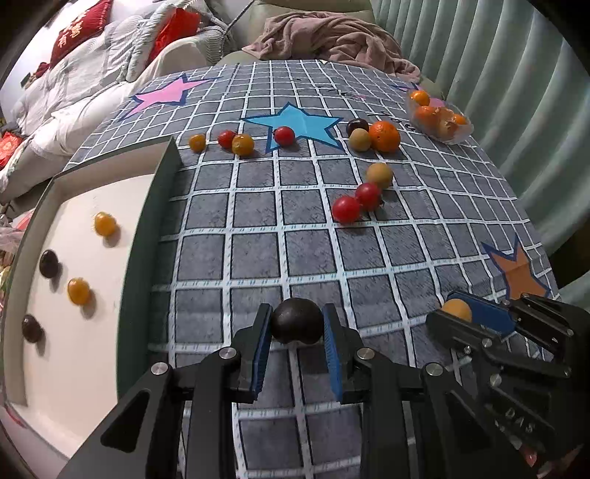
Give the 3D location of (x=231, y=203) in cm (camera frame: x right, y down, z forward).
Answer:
(-5.5, -4.0, 18.0)

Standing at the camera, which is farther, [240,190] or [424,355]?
[240,190]

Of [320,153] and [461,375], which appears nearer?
[461,375]

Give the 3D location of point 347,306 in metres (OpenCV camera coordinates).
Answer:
(0.033, 0.036, 0.145)

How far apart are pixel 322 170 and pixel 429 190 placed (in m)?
0.119

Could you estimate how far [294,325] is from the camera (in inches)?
4.20

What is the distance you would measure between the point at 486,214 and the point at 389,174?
152 mm

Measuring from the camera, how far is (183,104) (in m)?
0.287

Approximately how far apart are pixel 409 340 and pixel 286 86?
16.29 inches

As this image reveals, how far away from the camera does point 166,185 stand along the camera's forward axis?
0.172 m

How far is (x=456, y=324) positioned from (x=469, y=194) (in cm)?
20.2

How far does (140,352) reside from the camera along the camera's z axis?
0.351 ft

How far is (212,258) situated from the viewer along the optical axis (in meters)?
0.155

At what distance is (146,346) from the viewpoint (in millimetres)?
117

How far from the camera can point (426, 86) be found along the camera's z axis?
25.71 inches

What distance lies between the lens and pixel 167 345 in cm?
12.2

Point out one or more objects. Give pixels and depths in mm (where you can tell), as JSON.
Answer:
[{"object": "clear bowl", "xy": [441, 120]}, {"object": "checked cloth", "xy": [258, 228], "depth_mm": 170}, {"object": "dark round fruit", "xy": [297, 321], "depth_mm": 107}, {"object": "blue star", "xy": [295, 123]}, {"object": "white tray", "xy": [85, 280]}]

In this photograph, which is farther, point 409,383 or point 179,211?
point 179,211
